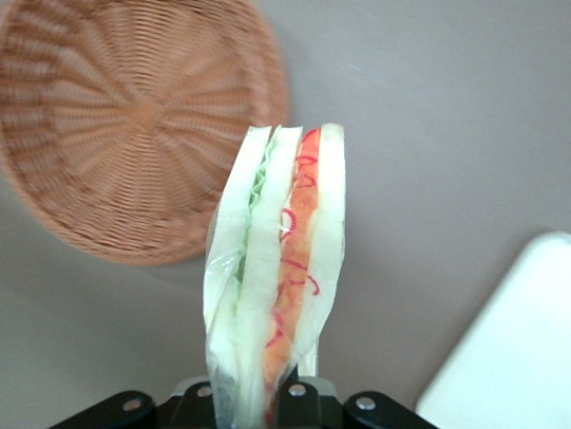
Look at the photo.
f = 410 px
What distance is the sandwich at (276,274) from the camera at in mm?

Roughly 143 mm.

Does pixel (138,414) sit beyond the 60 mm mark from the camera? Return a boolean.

True

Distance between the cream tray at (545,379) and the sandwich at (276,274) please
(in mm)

Roughly 432 mm.

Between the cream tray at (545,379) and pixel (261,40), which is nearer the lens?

Pixel (261,40).

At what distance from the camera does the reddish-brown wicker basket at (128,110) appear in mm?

Roughly 424 mm.

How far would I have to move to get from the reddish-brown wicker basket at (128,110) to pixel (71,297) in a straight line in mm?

Roughly 231 mm.

